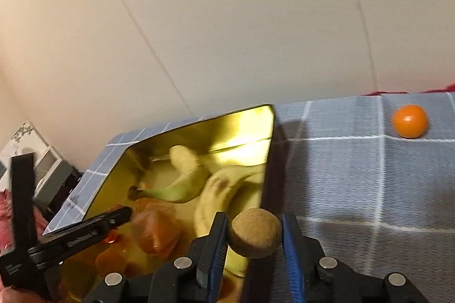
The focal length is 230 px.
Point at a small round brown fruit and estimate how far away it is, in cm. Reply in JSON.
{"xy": [255, 238], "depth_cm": 10.4}
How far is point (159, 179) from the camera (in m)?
0.342
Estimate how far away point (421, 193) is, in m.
0.164
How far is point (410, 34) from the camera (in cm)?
22.6
